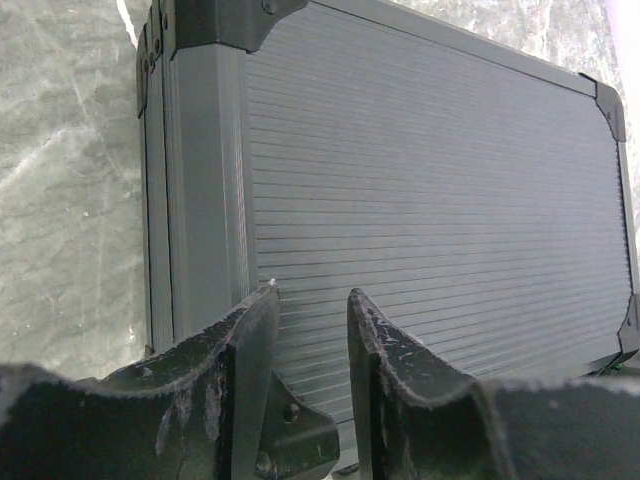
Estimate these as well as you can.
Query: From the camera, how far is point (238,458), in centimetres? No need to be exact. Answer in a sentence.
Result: Point (238,458) has a depth from the camera of 10 centimetres.
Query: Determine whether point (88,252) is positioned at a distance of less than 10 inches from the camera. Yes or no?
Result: Yes.
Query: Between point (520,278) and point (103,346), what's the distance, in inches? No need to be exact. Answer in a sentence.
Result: The real-world distance between point (520,278) and point (103,346) is approximately 9 inches.
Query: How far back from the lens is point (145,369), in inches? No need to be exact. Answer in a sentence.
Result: Point (145,369) lies at roughly 3 inches from the camera.
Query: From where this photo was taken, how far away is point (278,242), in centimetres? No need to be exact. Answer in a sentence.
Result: In this image, the depth of point (278,242) is roughly 16 centimetres.
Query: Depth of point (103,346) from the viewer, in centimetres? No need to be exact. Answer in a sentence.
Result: Along the camera's viewing axis, point (103,346) is 21 centimetres out.
